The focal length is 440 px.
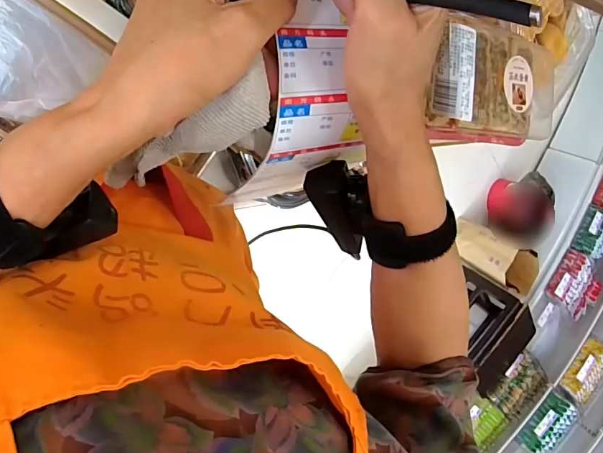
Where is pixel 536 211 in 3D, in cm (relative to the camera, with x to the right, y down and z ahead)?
(98.4, -7.3, 164.0)

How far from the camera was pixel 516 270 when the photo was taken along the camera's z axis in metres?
1.639

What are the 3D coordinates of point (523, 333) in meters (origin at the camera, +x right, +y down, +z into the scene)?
(0.876, 0.380, 1.511)

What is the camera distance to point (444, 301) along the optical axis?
0.937 feet

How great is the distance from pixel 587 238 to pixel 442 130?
166.4 centimetres

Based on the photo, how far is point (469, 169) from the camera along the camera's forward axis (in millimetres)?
1786

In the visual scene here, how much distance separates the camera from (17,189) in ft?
0.547

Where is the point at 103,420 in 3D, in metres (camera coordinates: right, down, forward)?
(-0.077, 0.079, 0.153)

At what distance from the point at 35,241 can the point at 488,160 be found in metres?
1.918

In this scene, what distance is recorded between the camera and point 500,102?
36.7 cm

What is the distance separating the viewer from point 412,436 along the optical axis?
0.268 m

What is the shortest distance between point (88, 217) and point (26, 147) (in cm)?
7.3

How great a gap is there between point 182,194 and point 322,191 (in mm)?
136

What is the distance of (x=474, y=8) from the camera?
0.169 meters

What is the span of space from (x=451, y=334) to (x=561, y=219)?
5.633 feet

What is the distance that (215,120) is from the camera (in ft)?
0.698

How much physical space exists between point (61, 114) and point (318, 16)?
155mm

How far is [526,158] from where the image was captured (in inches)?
75.39
